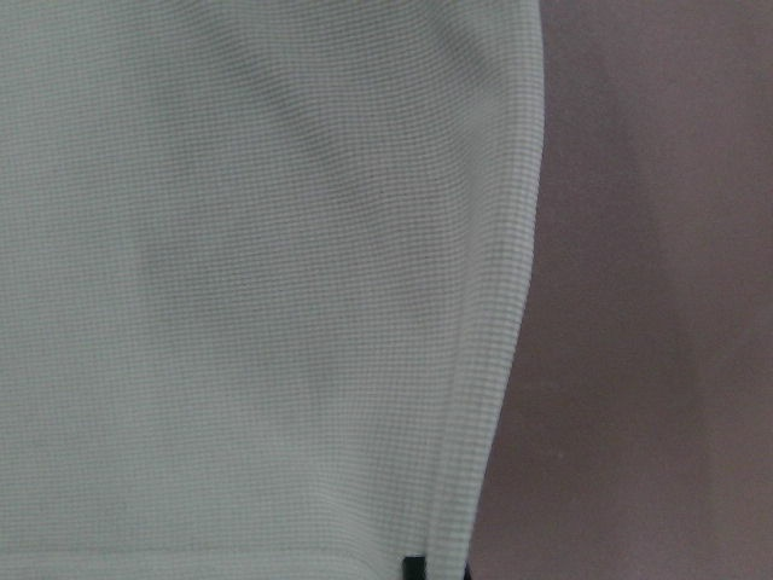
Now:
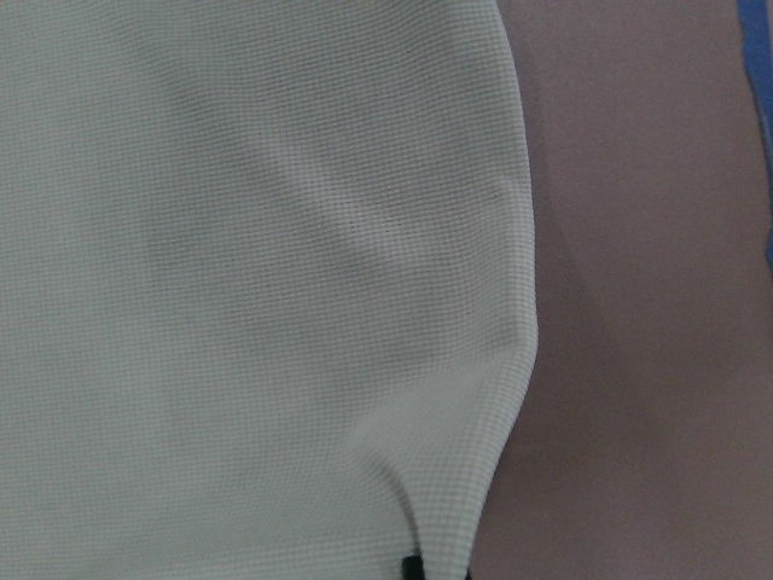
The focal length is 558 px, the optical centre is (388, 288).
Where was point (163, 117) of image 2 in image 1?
[158, 26]
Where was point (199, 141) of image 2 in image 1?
[197, 53]
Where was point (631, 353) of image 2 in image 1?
[658, 285]
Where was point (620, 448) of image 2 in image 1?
[644, 386]
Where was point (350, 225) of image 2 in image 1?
[360, 144]
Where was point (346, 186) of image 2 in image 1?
[355, 103]
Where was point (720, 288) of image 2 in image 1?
[756, 216]
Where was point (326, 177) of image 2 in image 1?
[335, 92]
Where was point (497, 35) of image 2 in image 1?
out of view
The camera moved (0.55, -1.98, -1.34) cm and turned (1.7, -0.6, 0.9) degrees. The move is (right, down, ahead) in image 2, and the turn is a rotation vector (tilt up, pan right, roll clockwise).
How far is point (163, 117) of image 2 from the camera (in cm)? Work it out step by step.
Same point in image 1: (158, 26)
Lens distortion: small
Corrected for the turn = (158, 26) rotated by (-1.7, 0.6, -0.9) degrees = (164, 51)
Shift in y = 51 - 117 = -66 px
Pixels from centre = 51 - 288 = -237 px
Depth = (focal length × move down - pixels from centre × move ahead) / shift = (558 × (-1.98) - (-237) × (-1.34)) / (-66) = (-1104.84 - 317.58) / (-66) = -1422.42 / (-66) = 21.6 cm
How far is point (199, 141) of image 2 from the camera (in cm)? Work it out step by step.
Same point in image 1: (197, 53)
Lens distortion: small
Corrected for the turn = (197, 53) rotated by (-1.7, 0.6, -0.9) degrees = (202, 76)
Shift in y = 76 - 141 = -65 px
Pixels from centre = 76 - 288 = -212 px
Depth = (focal length × move down - pixels from centre × move ahead) / shift = (558 × (-1.98) - (-212) × (-1.34)) / (-65) = (-1104.84 - 284.08) / (-65) = -1388.92 / (-65) = 21.4 cm
